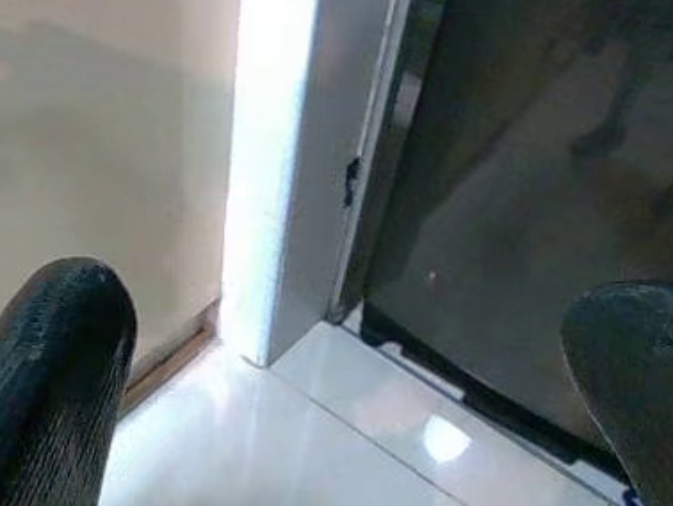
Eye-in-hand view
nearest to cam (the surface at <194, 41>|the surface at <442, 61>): The surface at <194, 41>.
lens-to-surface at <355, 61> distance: 74.8 centimetres.
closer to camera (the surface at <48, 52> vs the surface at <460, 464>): The surface at <48, 52>.
